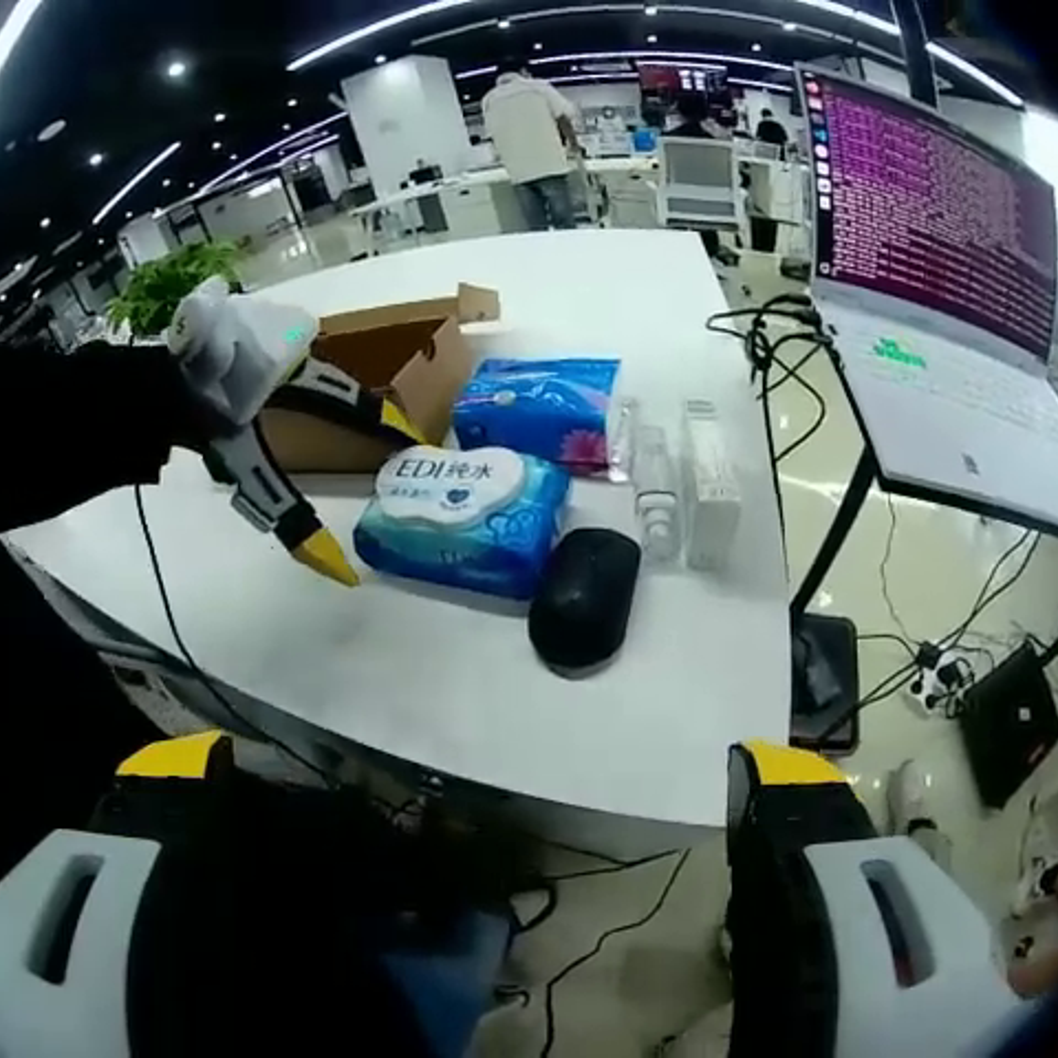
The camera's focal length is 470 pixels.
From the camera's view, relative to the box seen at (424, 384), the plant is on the left.
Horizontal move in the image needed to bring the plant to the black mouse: right.
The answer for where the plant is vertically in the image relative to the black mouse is up.
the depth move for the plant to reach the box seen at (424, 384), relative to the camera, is closer
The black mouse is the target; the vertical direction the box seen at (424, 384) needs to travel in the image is down.
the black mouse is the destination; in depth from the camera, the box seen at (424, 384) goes closer
